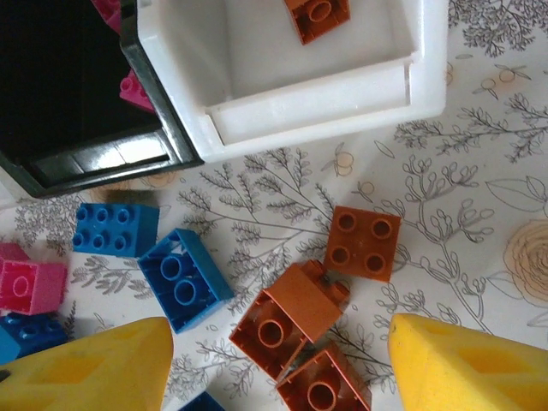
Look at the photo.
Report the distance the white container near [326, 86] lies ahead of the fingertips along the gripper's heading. The along-axis distance from the fingertips to the white container near [326, 86] works out to 8.7 cm.
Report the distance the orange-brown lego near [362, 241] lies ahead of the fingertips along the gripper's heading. The along-axis distance from the fingertips to the orange-brown lego near [362, 241] works out to 6.6 cm.
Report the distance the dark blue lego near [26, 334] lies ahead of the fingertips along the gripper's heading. The along-axis distance from the fingertips to the dark blue lego near [26, 334] works out to 8.1 cm.
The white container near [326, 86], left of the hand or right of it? Relative to my fingers, the white container near [326, 86] is on my right.
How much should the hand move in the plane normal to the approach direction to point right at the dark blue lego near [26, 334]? In the gripper frame, pointing the fingers straight at the dark blue lego near [26, 334] calls for a shift of 15.4 cm to the left and 8.5 cm down.
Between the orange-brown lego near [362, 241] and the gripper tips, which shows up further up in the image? In the image, the orange-brown lego near [362, 241] appears further up.
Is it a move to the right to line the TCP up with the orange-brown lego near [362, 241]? Yes.
